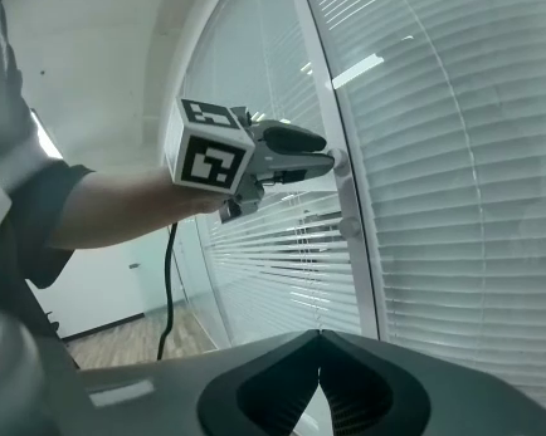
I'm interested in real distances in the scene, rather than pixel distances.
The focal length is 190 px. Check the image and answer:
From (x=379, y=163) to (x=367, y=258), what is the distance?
0.143 meters

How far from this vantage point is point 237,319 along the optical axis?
0.814 m

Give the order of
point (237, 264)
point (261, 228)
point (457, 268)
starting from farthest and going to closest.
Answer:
point (237, 264) → point (261, 228) → point (457, 268)

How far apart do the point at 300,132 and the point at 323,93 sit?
0.098 meters

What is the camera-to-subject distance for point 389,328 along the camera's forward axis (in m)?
0.238

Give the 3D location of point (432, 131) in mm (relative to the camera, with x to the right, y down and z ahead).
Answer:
(191, -120, 179)

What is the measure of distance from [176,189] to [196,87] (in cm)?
100.0

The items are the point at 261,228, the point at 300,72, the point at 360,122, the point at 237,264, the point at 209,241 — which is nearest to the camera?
the point at 360,122

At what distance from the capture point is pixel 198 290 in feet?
4.604

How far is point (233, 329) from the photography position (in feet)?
2.984

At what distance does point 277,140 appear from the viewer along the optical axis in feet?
0.865

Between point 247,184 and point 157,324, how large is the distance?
2727mm

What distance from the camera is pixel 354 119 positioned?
0.266 meters

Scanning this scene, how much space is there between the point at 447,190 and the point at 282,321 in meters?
0.497

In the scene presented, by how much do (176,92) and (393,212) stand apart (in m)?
1.844

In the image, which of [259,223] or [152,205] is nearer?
[152,205]

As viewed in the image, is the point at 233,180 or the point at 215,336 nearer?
the point at 233,180

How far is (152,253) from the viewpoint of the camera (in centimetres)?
305.4

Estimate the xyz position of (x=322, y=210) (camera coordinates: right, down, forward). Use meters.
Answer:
(0.085, -0.014, 0.324)

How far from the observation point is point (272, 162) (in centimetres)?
21.9

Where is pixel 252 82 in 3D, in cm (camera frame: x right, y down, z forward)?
(-7.2, -36.5, 48.1)

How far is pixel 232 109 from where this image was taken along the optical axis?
0.217 meters

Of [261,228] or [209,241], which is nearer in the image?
[261,228]
